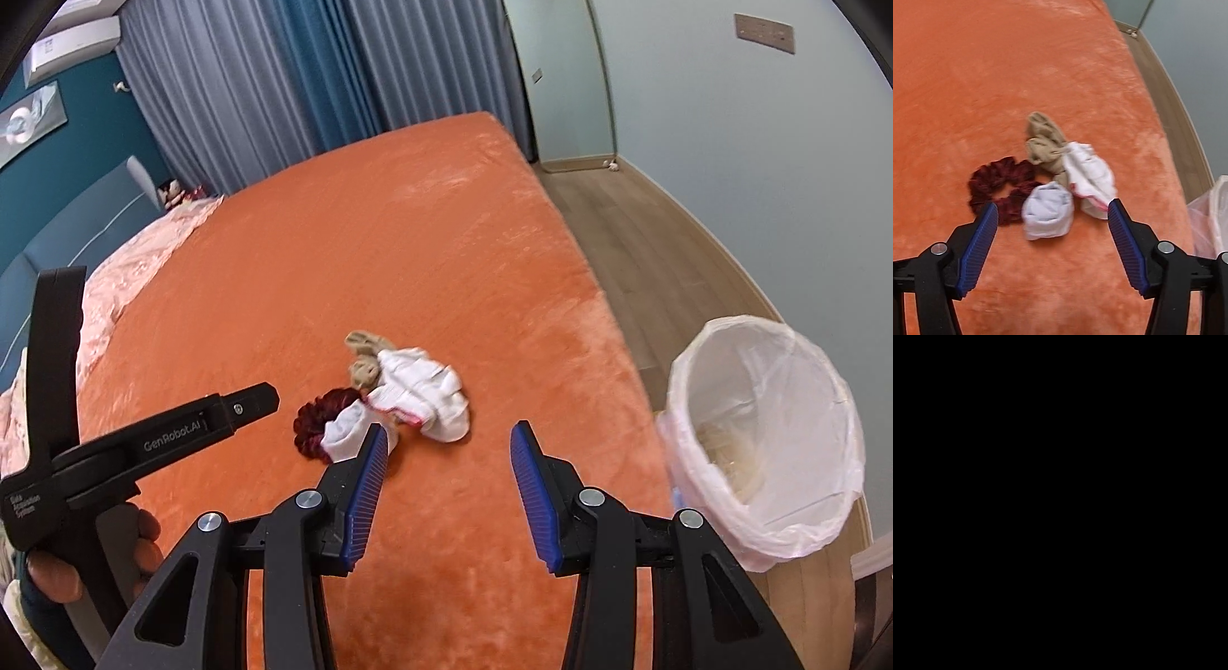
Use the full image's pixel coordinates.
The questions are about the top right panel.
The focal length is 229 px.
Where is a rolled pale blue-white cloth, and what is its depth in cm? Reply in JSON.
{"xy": [1047, 216], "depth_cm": 20.2}
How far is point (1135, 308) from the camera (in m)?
0.212
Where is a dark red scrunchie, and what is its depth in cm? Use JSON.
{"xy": [999, 188], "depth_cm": 25.9}
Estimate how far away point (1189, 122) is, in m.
1.239
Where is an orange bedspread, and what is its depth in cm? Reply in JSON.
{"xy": [903, 70], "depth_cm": 31.8}
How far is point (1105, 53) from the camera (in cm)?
50.7
